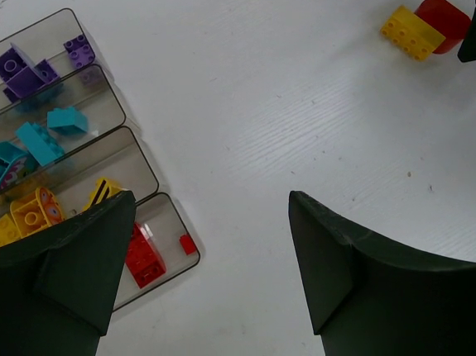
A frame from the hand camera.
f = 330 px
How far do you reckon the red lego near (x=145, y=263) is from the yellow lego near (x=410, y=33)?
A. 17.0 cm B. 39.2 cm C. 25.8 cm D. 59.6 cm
B.

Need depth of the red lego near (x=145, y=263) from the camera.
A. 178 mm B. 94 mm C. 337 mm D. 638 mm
C.

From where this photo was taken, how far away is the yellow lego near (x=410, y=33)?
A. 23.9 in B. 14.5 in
B.

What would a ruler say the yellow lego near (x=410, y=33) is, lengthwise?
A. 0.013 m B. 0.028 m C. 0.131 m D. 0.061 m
D.

